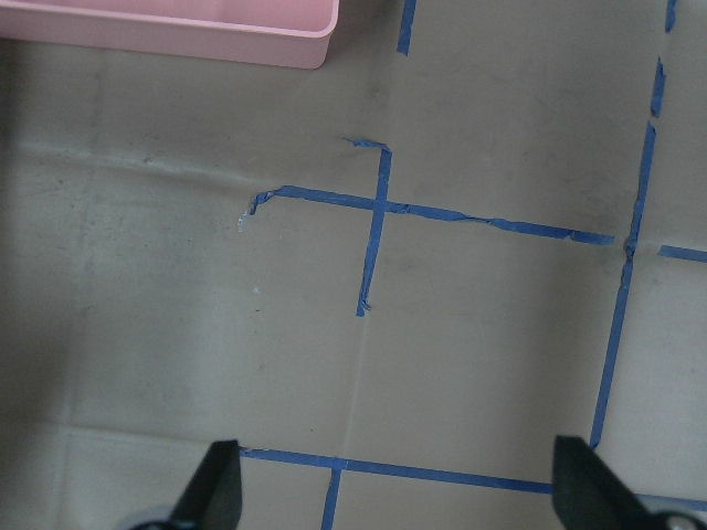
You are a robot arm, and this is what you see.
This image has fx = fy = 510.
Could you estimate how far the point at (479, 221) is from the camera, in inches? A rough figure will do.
18
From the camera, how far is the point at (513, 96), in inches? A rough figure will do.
18
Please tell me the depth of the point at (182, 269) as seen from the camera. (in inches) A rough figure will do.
18
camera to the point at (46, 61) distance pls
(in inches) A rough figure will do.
17
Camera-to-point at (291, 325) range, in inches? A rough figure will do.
18
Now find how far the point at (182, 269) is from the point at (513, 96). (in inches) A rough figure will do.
13
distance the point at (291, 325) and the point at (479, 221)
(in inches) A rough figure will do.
8
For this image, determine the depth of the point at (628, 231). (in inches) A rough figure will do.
19
